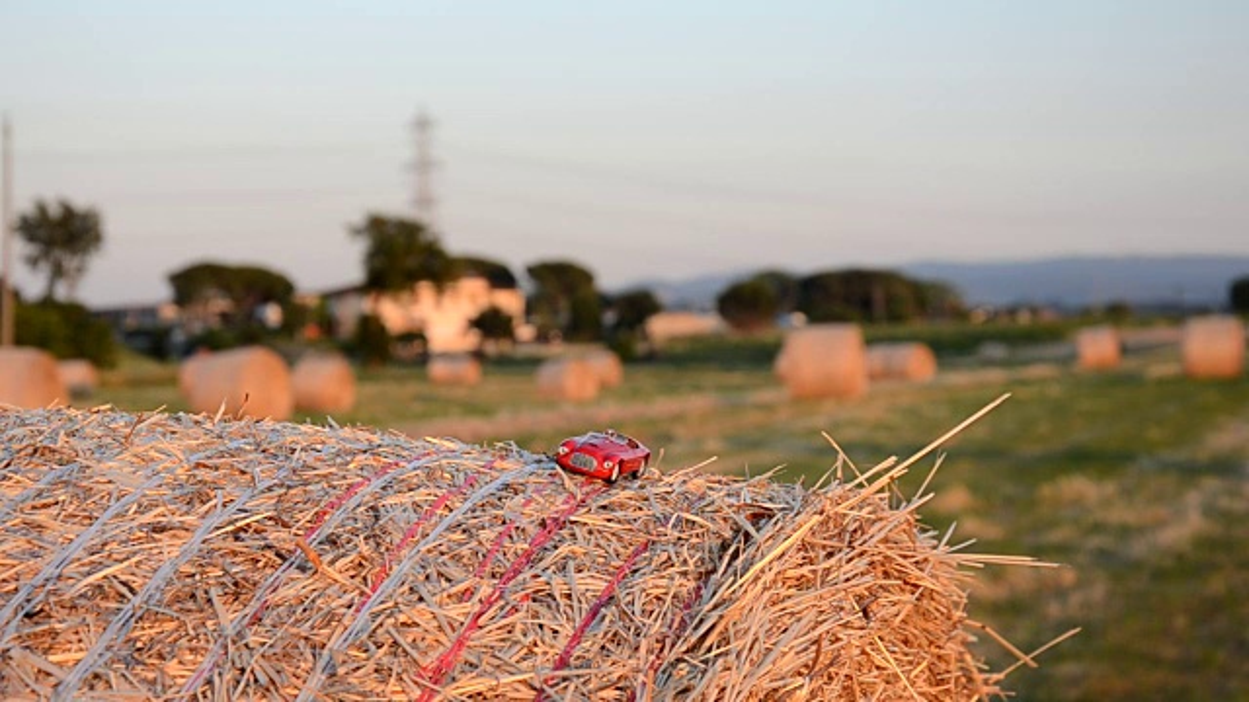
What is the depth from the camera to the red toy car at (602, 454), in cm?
386.3
